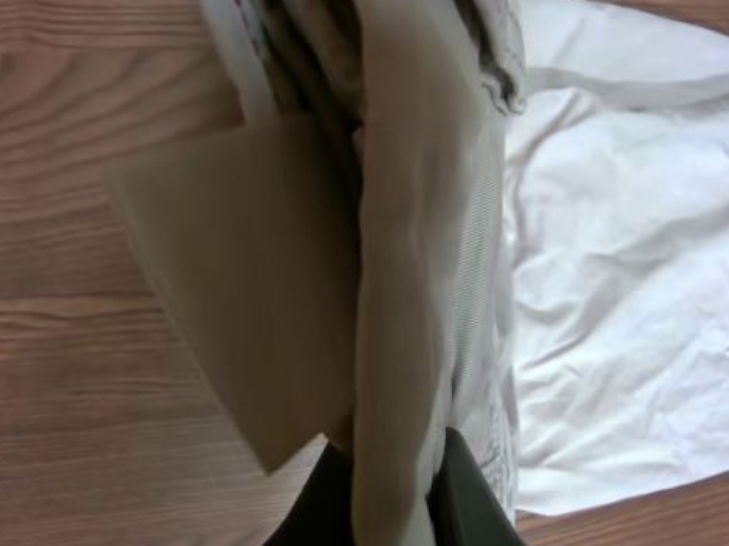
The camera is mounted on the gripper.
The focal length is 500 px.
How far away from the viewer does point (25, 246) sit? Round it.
roughly 27 centimeters
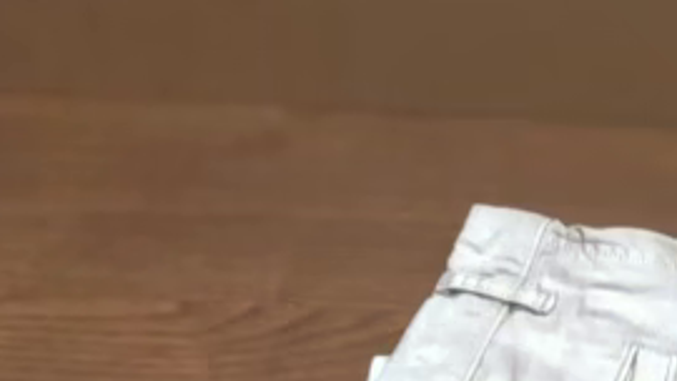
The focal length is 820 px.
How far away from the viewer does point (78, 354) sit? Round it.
roughly 37 centimeters
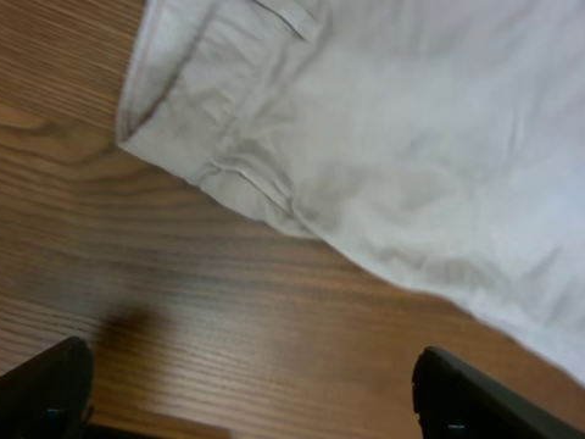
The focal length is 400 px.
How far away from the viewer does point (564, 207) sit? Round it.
roughly 30 centimeters
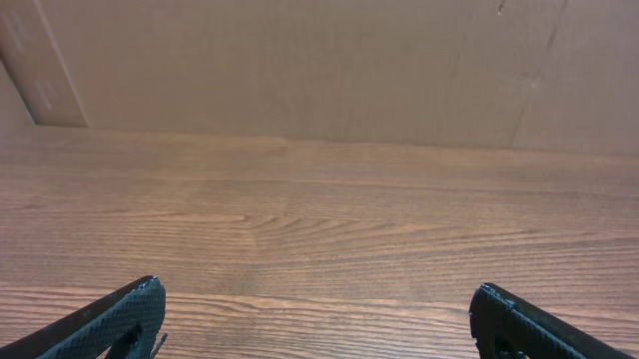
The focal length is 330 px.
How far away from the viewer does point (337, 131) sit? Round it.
roughly 60 centimeters
